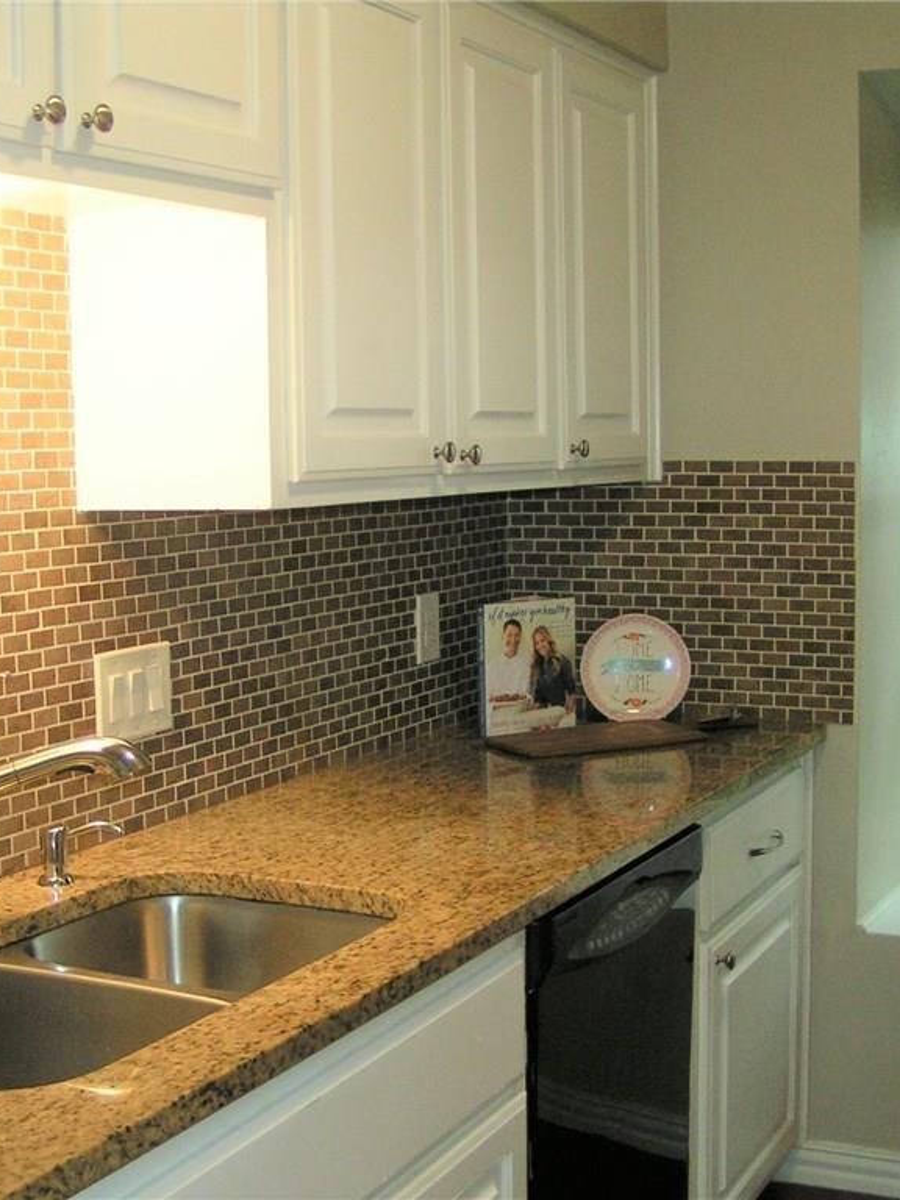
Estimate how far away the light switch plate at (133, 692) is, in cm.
237.6
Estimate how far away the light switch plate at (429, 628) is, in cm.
315.6
